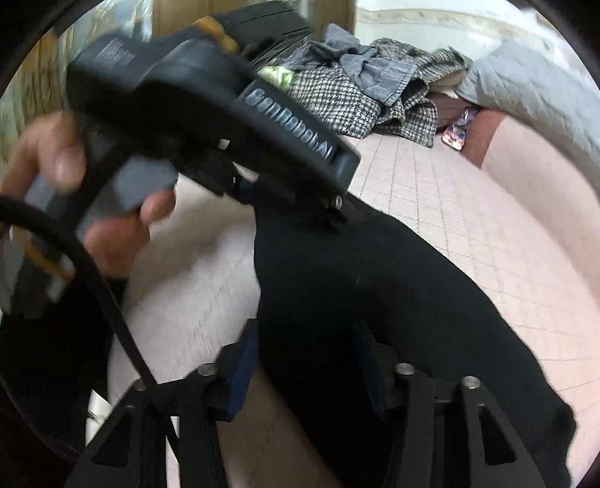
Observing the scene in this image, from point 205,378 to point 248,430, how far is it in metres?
0.050

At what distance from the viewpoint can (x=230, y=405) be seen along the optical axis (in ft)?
0.201

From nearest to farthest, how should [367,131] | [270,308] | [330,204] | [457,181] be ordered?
[330,204], [270,308], [457,181], [367,131]

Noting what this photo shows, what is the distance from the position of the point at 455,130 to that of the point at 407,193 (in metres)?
0.457

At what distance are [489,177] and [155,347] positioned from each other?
2.082 feet

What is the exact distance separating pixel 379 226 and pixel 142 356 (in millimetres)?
180

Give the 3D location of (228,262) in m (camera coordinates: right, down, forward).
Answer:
(-0.052, -0.002, 0.161)

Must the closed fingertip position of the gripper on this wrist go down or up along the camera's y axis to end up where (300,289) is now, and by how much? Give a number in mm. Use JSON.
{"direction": "up", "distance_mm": 23}

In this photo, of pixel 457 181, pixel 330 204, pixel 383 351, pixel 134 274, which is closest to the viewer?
pixel 383 351

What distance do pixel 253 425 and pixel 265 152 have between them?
4.70 inches

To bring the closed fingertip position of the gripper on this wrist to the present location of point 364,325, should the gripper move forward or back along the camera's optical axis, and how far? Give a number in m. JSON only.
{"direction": "back", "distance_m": 0.024}

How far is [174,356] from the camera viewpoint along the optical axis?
0.113m

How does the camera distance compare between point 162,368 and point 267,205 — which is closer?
point 162,368

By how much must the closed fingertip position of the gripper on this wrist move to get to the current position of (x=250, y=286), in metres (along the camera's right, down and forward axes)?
(-0.034, -0.022, 0.020)

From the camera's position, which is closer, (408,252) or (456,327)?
(456,327)

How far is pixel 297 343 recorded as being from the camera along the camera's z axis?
4.52 inches

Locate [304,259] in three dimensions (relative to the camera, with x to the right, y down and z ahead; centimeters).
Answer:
(0.2, -0.3, 14.0)

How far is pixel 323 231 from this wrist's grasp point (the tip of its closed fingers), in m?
0.064

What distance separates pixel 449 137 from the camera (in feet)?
1.462

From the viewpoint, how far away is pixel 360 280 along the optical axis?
0.130m

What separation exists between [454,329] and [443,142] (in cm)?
57.3

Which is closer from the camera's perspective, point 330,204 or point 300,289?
point 330,204

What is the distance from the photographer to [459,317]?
0.372 feet

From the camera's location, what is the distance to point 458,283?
127 millimetres

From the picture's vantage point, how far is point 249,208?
0.203 meters

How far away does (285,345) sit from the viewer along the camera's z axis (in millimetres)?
115

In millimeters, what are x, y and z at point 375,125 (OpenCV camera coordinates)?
(156, -290, 401)
